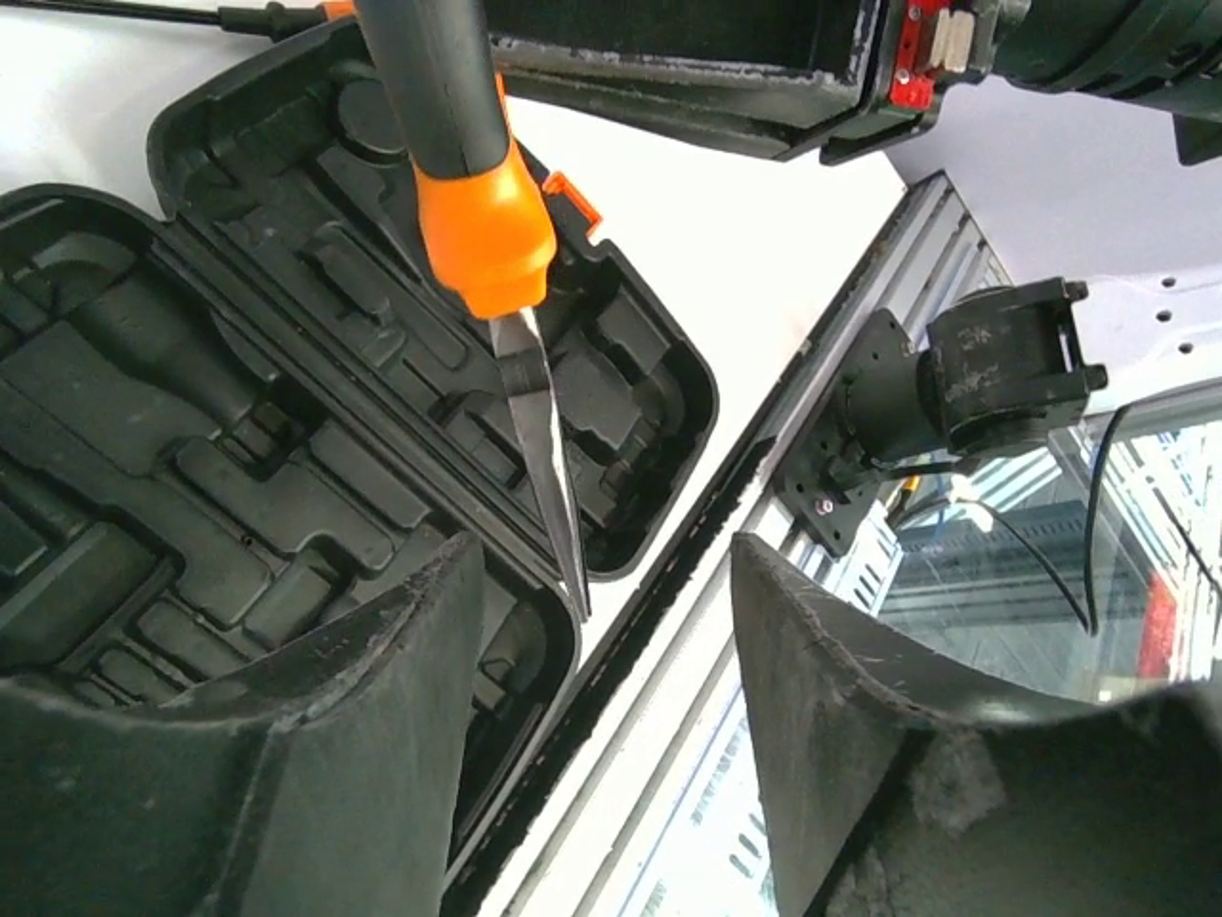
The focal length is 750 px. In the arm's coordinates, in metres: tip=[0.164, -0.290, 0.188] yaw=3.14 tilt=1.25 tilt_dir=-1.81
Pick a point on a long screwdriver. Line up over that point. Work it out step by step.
Long screwdriver: at (273, 27)
Spot straight below the gripper: (580, 559)
Error right in the picture ≈ -0.061 m
Error up in the picture ≈ 0.248 m
Picture right, in the arm's axes = (cos(yaw), sin(yaw)) = (cos(3.14), sin(3.14)) = (-1.000, 0.002)
Picture up, in the arm's axes = (-sin(yaw), cos(yaw)) = (-0.002, -1.000)
Move = error right · picture right + error up · picture up = -0.061 · (-1.000, 0.002) + 0.248 · (-0.002, -1.000) = (0.061, -0.248) m
Target = tip + move = (0.164, -0.290) + (0.061, -0.248) = (0.225, -0.538) m
Distance to move = √(0.061² + (-0.248)²) = 0.255 m
Lined up before moving (within 0.02 m)? 0.255 ≥ 0.02, so no
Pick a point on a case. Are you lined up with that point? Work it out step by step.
Case: at (256, 415)
Spot straight below the gripper: (580, 559)
Error right in the picture ≈ -0.045 m
Error up in the picture ≈ 0.072 m
Picture right, in the arm's axes = (cos(yaw), sin(yaw)) = (cos(3.14), sin(3.14)) = (-1.000, 0.002)
Picture up, in the arm's axes = (-sin(yaw), cos(yaw)) = (-0.002, -1.000)
Move = error right · picture right + error up · picture up = -0.045 · (-1.000, 0.002) + 0.072 · (-0.002, -1.000) = (0.045, -0.072) m
Target = tip + move = (0.164, -0.290) + (0.045, -0.072) = (0.209, -0.362) m
Distance to move = √(0.045² + (-0.072)²) = 0.085 m
Lined up (within 0.02 m)? 0.085 ≥ 0.02, so no
